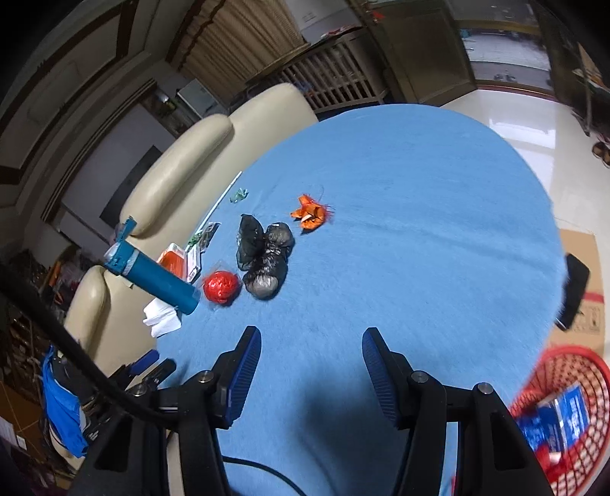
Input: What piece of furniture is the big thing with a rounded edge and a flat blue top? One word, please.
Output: Table
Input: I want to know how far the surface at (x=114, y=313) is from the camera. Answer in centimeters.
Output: approx. 60.1 centimetres
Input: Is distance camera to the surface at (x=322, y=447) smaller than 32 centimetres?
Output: yes
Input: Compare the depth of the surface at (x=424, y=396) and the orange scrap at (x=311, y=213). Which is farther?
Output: the orange scrap at (x=311, y=213)
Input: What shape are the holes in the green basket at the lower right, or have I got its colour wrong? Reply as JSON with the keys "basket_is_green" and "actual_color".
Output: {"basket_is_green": false, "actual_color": "red"}
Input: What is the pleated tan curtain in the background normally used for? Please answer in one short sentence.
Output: It is normally used to cover a window and block light.
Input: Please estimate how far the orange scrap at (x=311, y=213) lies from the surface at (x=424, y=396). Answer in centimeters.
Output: approx. 32.4 centimetres
